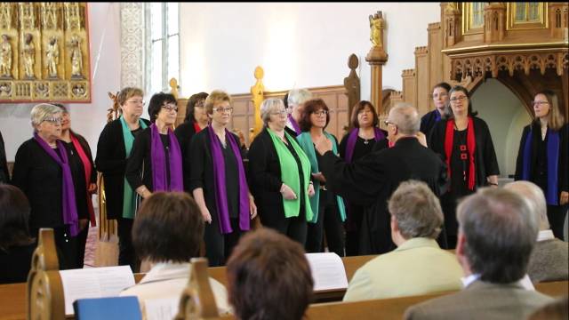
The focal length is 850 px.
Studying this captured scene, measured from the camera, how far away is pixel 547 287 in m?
3.21

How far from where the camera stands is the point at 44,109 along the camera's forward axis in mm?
5445

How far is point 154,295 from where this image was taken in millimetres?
2725

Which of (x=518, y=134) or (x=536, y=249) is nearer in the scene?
(x=536, y=249)

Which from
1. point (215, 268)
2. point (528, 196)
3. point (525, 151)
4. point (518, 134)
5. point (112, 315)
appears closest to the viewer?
point (112, 315)

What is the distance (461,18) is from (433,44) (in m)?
1.55

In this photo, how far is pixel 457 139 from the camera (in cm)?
632

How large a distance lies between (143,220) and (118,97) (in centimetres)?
321

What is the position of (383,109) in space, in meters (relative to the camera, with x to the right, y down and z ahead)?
(1.33, -0.67, 11.45)

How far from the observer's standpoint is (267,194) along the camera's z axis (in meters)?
5.75

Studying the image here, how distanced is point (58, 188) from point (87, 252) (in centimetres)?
410

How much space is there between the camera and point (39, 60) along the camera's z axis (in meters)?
13.4

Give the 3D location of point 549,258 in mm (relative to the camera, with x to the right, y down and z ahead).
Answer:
(1054, 390, 3387)

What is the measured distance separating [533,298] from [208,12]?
1485cm

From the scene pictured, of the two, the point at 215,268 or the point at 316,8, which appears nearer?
the point at 215,268

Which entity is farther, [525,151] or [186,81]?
[186,81]

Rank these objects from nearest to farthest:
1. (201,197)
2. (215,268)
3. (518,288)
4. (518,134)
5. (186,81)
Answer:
(518,288) → (215,268) → (201,197) → (518,134) → (186,81)

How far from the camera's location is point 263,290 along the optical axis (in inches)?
74.4

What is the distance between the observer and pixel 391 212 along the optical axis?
3.39 meters

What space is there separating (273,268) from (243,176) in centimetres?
376

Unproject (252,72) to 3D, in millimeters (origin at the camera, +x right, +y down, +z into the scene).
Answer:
(-566, -1571, 15305)

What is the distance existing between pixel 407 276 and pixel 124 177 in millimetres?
2995

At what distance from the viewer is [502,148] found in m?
9.82
